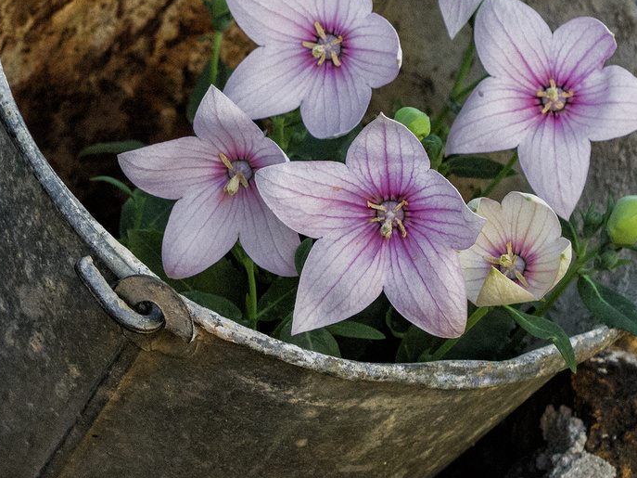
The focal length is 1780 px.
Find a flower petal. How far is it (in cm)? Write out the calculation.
Location: (314, 196)
Edges: (256, 180), (373, 214)
Span in pixels = √((373 − 256)² + (214 − 180)²) = 122 px
Real span ≈ 3.4 cm
Depth = focal length × real span ÷ span in pixels = 1780 × 3.4 ÷ 122 = 49.6 cm
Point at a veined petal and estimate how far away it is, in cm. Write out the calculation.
Location: (174, 168)
Edges: (121, 168), (222, 166)
Span in pixels = √((222 − 121)² + (168 − 166)²) = 101 px
Real span ≈ 3.0 cm
Depth = focal length × real span ÷ span in pixels = 1780 × 3.0 ÷ 101 = 52.9 cm
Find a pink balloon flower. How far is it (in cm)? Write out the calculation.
Location: (375, 232)
Edges: (307, 163), (463, 331)
Span in pixels = √((463 − 307)² + (331 − 163)²) = 229 px
Real span ≈ 6.5 cm
Depth = focal length × real span ÷ span in pixels = 1780 × 6.5 ÷ 229 = 50.5 cm
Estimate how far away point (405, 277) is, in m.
0.506
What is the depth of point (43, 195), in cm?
52.3
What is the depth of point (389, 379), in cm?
51.7
